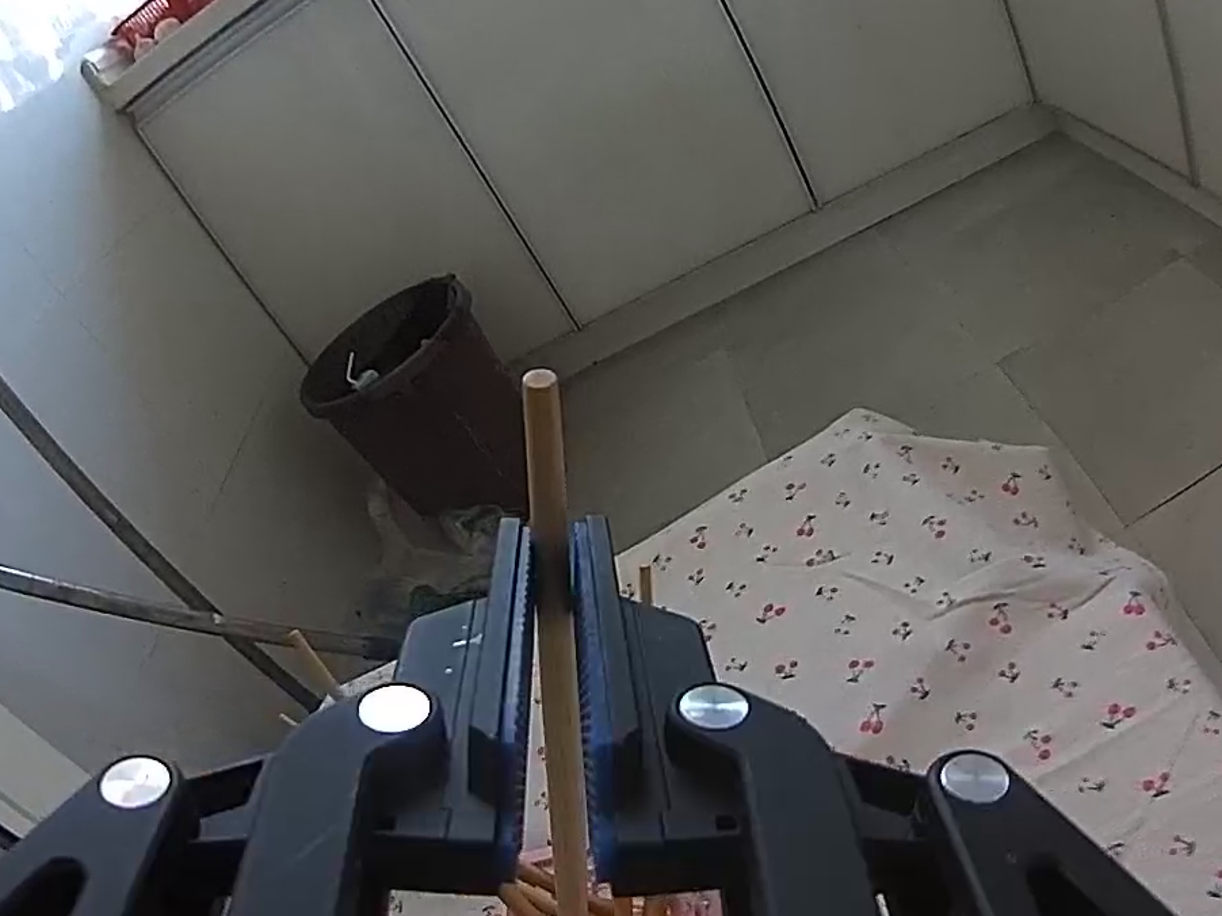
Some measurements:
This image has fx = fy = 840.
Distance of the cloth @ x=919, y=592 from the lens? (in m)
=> 0.412 m
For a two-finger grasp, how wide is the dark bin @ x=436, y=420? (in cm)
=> 21.6 cm
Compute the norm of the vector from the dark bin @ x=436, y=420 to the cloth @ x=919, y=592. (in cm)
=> 67.9 cm
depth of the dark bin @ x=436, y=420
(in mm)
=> 998 mm
